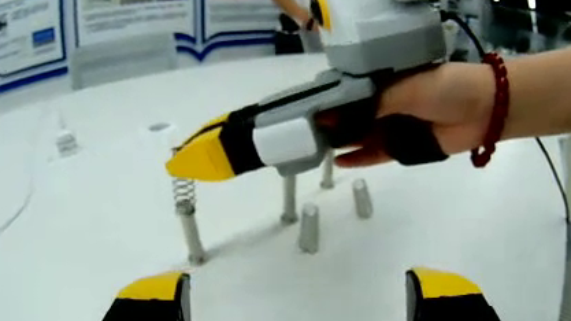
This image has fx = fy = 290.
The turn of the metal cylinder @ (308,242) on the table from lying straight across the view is 85 deg.
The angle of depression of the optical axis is 28 deg.
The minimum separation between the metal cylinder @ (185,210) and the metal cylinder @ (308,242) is 7.8 centimeters.
